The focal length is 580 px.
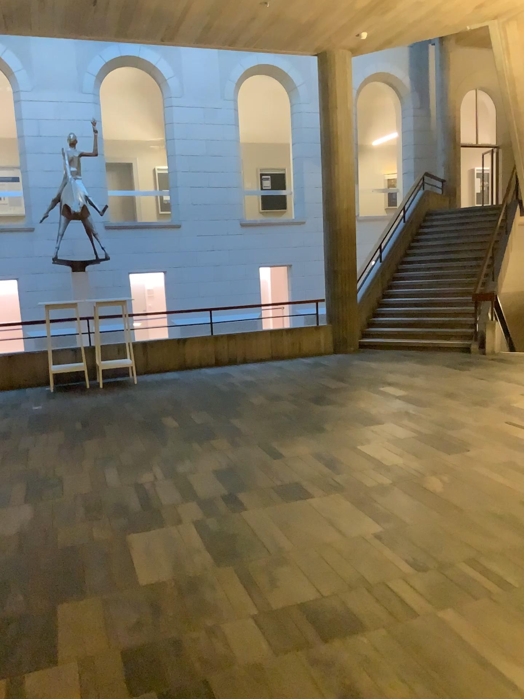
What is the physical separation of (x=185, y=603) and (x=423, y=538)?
1358 mm

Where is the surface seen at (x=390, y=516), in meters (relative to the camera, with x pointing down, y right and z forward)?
(1.05, 0.78, 3.51)

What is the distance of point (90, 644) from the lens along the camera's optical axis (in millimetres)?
2438

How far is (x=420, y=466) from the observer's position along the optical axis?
4.26m

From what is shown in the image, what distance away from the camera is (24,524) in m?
3.62

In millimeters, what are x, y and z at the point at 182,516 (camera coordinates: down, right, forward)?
(1089, -487, 3627)

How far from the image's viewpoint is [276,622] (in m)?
2.53

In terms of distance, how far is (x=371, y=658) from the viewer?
2270mm

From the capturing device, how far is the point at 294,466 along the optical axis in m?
4.39

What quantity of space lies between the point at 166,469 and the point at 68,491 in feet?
2.40

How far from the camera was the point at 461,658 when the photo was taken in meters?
2.25

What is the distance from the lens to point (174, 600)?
107 inches

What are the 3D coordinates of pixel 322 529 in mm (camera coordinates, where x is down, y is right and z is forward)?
(1091, 356, 3371)

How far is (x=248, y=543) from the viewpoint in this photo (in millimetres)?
3244

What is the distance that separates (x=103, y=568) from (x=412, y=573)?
1583mm
